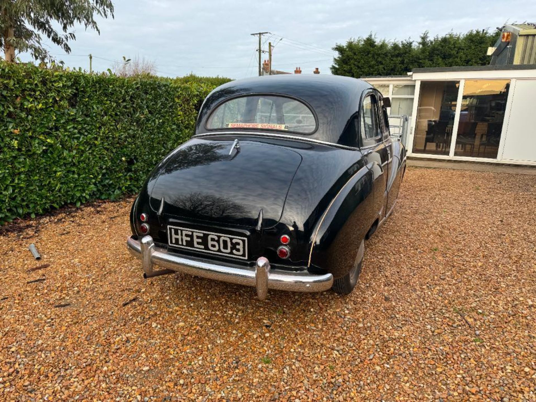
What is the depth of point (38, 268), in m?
3.64
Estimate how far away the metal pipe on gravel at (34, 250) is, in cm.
393.0
